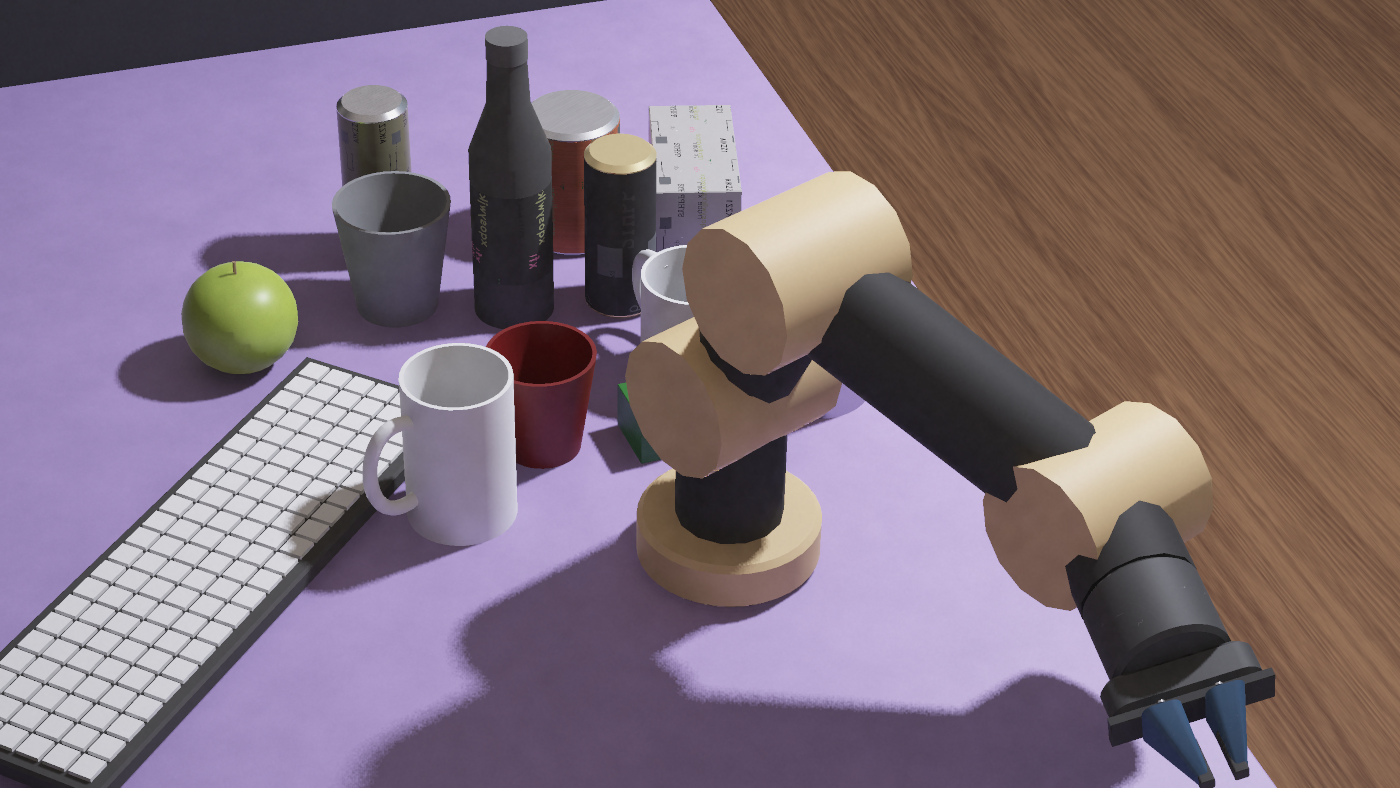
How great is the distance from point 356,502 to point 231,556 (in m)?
0.10

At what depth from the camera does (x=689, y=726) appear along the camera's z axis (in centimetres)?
160.6

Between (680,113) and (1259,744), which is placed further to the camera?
(1259,744)

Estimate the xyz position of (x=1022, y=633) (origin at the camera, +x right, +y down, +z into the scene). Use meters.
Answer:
(0.208, 0.154, 1.681)

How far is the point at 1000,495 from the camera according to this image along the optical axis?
5.081 ft

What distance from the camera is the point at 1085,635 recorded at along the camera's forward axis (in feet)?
5.51

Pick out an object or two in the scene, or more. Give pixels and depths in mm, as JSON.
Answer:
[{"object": "box", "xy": [693, 170], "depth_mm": 1986}, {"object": "can", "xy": [617, 219], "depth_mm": 1901}]

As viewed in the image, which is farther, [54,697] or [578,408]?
[578,408]

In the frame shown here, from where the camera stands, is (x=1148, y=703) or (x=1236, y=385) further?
(x=1236, y=385)

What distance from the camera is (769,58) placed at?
11.879 ft

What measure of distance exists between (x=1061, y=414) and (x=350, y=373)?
0.57 metres

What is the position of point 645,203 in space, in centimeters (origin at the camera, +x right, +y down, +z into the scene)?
(-4.0, -13.9, 190.2)

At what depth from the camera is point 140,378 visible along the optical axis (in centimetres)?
188.7

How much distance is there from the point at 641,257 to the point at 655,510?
0.25 meters

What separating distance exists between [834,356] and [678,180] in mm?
467

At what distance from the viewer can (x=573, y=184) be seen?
1982mm

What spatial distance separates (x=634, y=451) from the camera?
1825mm

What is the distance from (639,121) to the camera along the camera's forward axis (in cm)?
219.1
